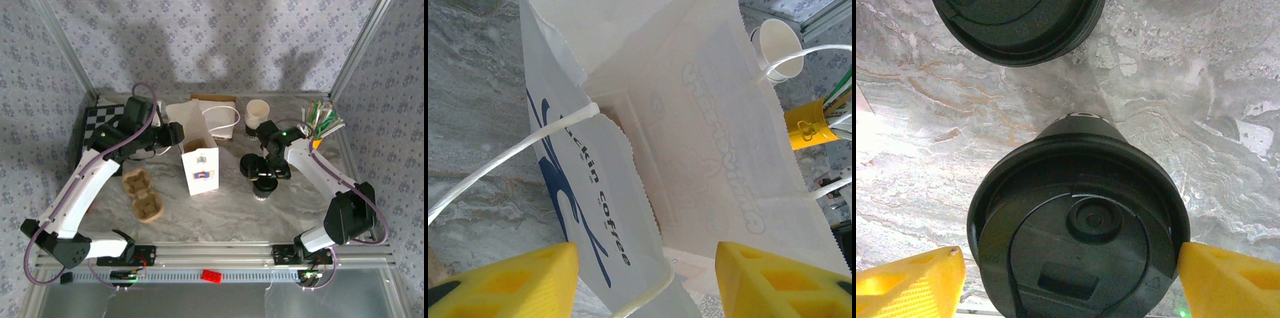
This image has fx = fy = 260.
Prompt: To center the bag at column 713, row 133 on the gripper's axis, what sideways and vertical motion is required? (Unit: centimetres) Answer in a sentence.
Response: Lining up the fingers on the bag at column 713, row 133 means moving them 4.9 centimeters to the right and 0.6 centimeters up.

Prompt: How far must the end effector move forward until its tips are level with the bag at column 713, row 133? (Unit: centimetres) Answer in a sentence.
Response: Along the gripper's pointing direction, the bag at column 713, row 133 lies ahead of the fingertips by 11.5 centimeters.

